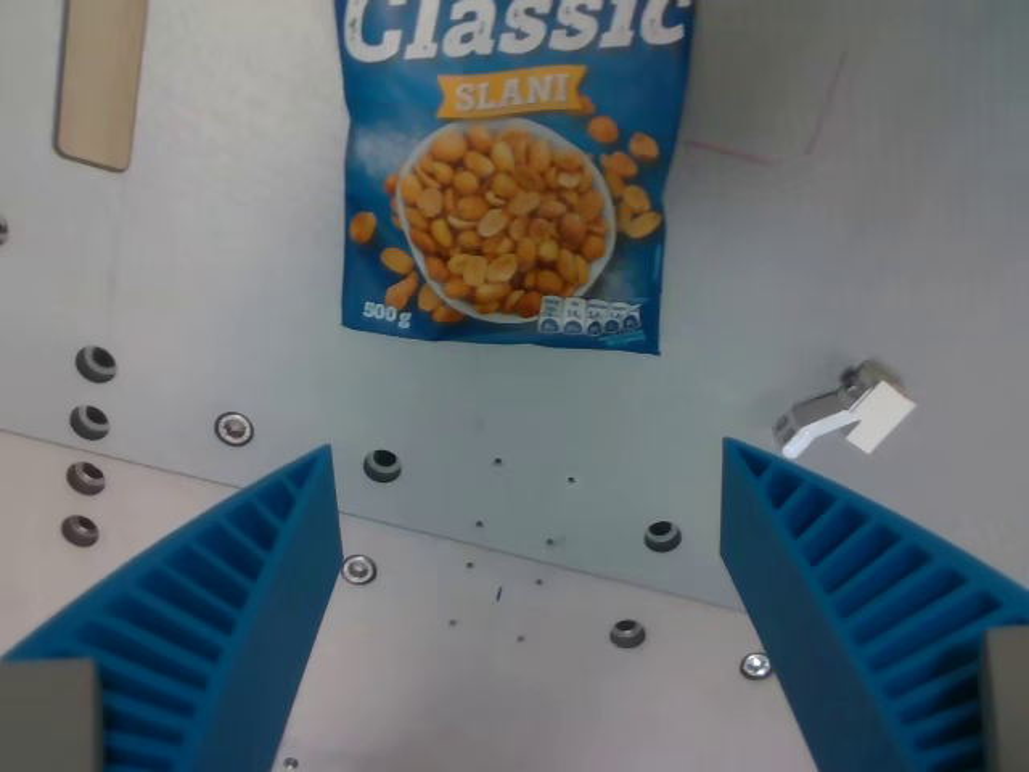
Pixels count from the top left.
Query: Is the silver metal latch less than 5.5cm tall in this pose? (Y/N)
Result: Y
